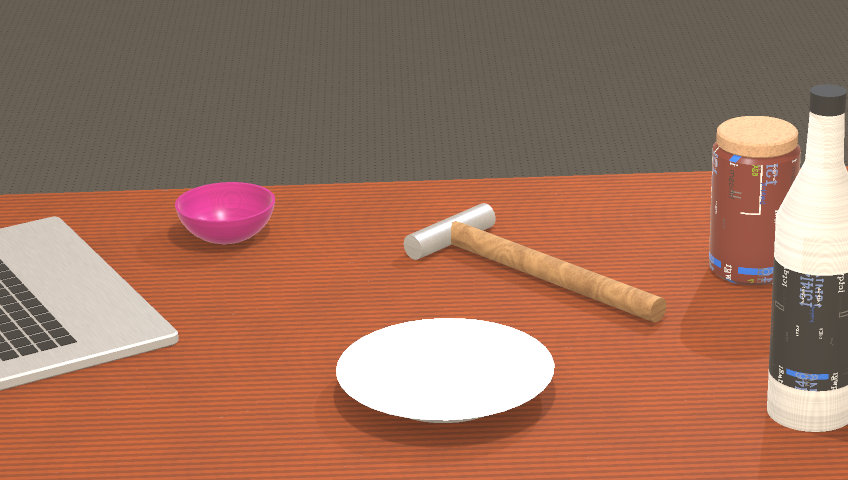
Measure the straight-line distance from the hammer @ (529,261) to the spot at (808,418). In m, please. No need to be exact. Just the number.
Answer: 0.4
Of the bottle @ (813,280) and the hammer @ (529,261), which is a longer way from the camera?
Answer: hammer
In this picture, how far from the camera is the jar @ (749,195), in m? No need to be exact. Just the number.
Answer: 2.1
